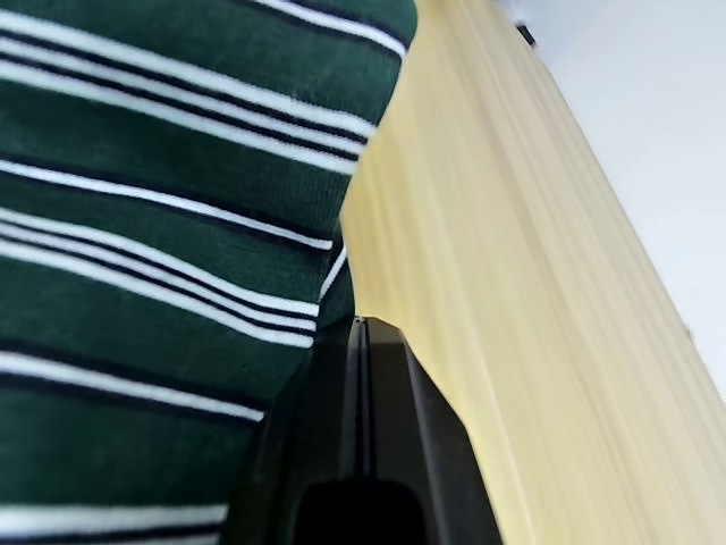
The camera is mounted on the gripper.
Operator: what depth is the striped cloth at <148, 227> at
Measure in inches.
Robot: 2.9 in
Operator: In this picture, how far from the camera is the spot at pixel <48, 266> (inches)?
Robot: 2.5 in
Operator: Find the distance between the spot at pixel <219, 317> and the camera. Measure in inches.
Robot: 3.0 in
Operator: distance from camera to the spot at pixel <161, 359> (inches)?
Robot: 2.7 in
